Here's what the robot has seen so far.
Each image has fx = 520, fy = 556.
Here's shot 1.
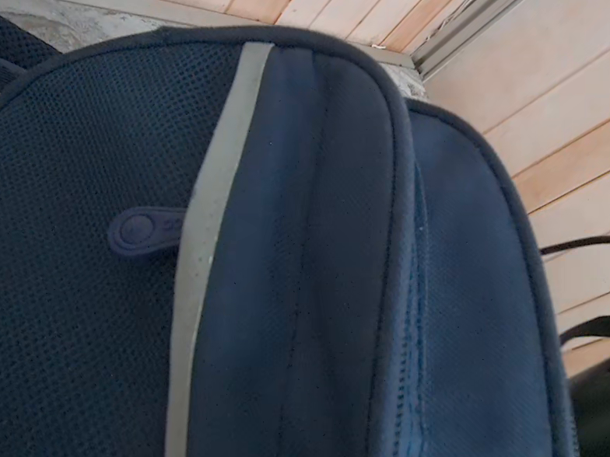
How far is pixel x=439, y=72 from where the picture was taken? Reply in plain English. Looking through the camera, pixel x=439, y=72 is about 78.7 centimeters away.
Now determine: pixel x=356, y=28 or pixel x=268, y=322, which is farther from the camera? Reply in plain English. Of pixel x=356, y=28 and pixel x=268, y=322, the one farther from the camera is pixel x=356, y=28.
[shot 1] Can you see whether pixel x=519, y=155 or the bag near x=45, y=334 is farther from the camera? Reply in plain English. Given pixel x=519, y=155 and the bag near x=45, y=334, the farther one from the lens is pixel x=519, y=155.
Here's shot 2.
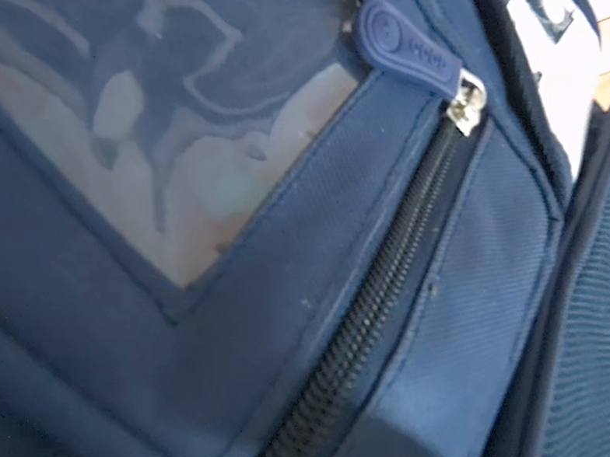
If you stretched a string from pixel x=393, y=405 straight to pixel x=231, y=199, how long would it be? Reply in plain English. A straight line from pixel x=393, y=405 to pixel x=231, y=199 would be 4.5 centimeters long.
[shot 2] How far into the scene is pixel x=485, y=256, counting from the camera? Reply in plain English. The distance between the lens and pixel x=485, y=256 is 12.0 centimeters.
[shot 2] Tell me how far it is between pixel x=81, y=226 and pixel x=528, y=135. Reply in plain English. Measured point to point, pixel x=81, y=226 and pixel x=528, y=135 are 12.1 centimeters apart.
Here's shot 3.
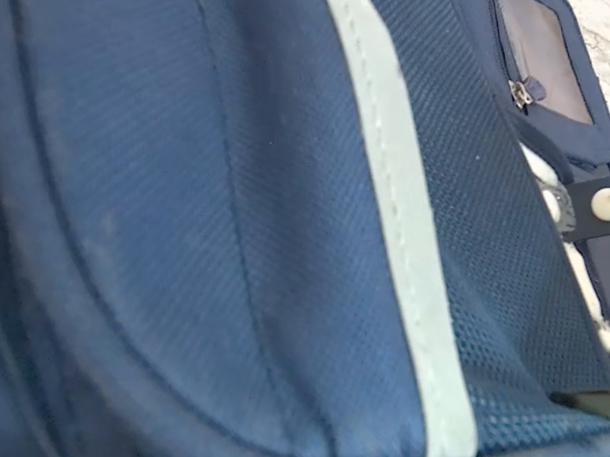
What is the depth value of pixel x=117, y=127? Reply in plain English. Measured from the camera, pixel x=117, y=127 is 7.2 centimeters away.
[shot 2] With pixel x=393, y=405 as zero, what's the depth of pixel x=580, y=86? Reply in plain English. Pixel x=580, y=86 sits deeper in the scene than pixel x=393, y=405, by 9.5 centimeters.
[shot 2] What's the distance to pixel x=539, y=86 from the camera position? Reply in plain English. Pixel x=539, y=86 is at a depth of 16.6 centimeters.
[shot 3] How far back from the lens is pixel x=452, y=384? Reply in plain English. Seen from the camera, pixel x=452, y=384 lies at a depth of 8.4 centimeters.
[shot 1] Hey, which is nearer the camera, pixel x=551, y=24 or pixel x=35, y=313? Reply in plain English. Between pixel x=551, y=24 and pixel x=35, y=313, the one more in the foreground is pixel x=35, y=313.
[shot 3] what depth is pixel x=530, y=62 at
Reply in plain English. Along the camera's viewing axis, pixel x=530, y=62 is 30.4 centimeters out.
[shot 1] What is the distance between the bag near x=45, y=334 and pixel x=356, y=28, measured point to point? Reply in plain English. As the crow flies, the bag near x=45, y=334 to pixel x=356, y=28 is 60.1 centimeters.
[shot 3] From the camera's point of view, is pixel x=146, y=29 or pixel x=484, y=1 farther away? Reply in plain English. Of pixel x=484, y=1 and pixel x=146, y=29, the camera is farther from pixel x=484, y=1.
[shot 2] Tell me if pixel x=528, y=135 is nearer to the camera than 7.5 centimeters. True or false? false
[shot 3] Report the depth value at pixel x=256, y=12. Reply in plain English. Looking through the camera, pixel x=256, y=12 is about 9.1 centimeters away.
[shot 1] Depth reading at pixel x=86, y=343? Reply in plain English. Pixel x=86, y=343 lies at roughly 14.3 centimeters from the camera.
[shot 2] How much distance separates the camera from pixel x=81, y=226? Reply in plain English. Pixel x=81, y=226 appears at a camera distance of 7.6 centimeters.
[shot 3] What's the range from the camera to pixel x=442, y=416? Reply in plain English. Relative to the camera, pixel x=442, y=416 sits at a depth of 8.2 centimeters.
